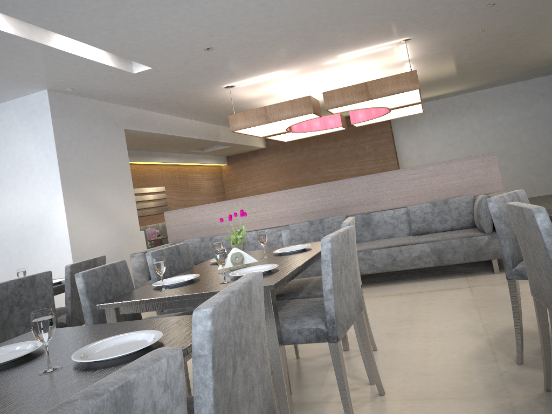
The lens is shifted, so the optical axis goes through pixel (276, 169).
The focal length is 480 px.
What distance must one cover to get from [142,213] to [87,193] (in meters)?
3.15

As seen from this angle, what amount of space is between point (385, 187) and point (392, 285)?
116 cm

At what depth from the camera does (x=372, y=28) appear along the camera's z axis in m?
4.98

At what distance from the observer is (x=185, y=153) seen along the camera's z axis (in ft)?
32.8

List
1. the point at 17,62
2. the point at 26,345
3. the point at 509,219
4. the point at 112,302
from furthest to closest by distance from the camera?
the point at 17,62
the point at 509,219
the point at 112,302
the point at 26,345

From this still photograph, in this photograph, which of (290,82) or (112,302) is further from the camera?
(290,82)

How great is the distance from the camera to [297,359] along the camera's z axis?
2.74 m

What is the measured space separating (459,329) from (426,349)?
1.16ft

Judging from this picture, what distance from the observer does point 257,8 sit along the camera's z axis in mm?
3939

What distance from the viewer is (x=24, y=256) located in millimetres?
5181

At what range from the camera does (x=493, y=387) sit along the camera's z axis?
6.53 ft

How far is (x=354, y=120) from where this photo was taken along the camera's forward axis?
772 centimetres

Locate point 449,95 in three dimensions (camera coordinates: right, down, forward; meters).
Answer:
(3.82, -1.63, 10.48)

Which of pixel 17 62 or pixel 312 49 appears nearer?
pixel 17 62

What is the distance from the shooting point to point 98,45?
412cm

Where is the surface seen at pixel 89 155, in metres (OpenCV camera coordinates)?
(-2.16, -0.16, 5.52)

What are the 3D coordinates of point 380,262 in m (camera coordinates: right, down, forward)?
(0.92, 0.82, 4.19)

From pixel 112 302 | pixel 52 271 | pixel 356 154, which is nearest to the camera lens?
pixel 112 302

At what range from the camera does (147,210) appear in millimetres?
8640

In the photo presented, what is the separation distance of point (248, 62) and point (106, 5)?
2191 millimetres

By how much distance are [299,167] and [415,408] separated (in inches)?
373

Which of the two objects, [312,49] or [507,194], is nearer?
[507,194]

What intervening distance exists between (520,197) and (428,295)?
1.51 meters
